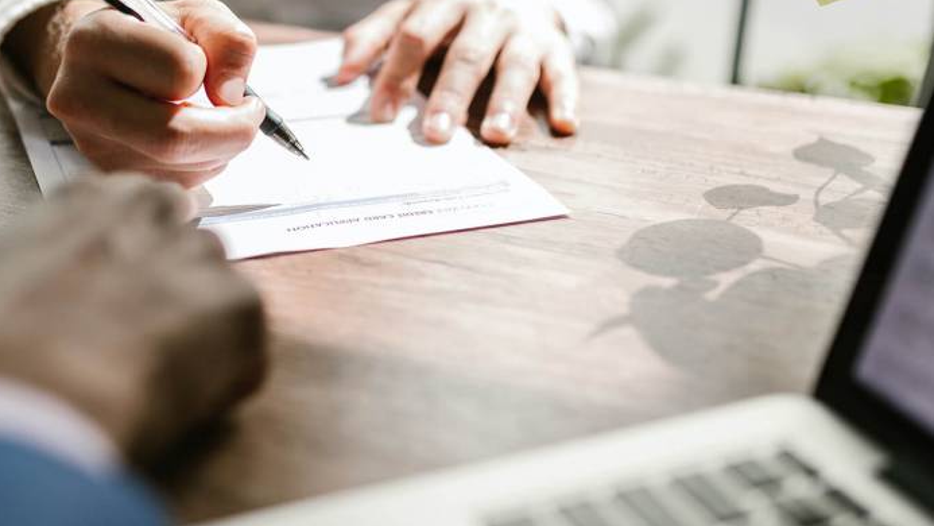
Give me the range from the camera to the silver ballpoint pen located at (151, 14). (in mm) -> ~622 mm
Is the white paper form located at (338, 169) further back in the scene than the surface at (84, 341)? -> yes
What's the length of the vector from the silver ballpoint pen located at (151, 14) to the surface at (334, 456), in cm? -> ~24.2 cm
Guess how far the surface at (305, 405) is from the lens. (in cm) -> ~47.8 cm
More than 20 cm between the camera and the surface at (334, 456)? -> yes
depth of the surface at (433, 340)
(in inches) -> ~20.1 in
